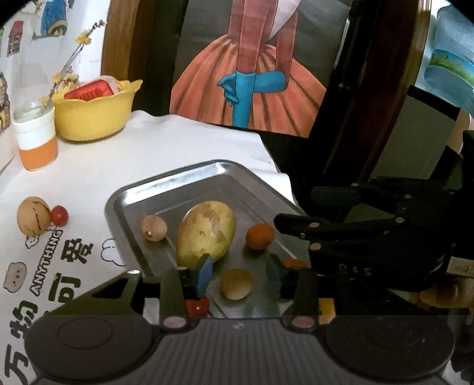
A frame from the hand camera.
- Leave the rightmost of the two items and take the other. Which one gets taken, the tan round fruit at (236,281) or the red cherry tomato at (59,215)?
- the red cherry tomato
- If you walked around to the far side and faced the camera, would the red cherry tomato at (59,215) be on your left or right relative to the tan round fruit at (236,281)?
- right
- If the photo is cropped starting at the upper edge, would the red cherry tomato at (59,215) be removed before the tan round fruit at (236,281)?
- yes
